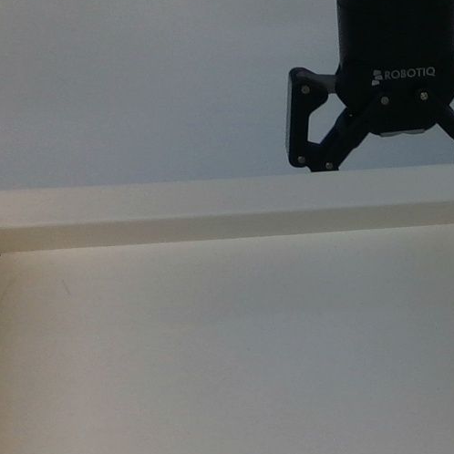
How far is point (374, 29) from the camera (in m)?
0.471
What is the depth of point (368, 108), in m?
0.509
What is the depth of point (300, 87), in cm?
50.1
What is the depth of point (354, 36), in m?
0.482
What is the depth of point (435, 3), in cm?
46.7
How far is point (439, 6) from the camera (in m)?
0.469
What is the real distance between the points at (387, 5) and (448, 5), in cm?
3.9
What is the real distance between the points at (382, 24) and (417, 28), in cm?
2.0
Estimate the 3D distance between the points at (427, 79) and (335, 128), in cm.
6.7
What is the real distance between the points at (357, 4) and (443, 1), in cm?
5.0
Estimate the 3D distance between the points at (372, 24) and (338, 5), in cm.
3.3
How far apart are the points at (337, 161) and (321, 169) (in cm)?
1.2
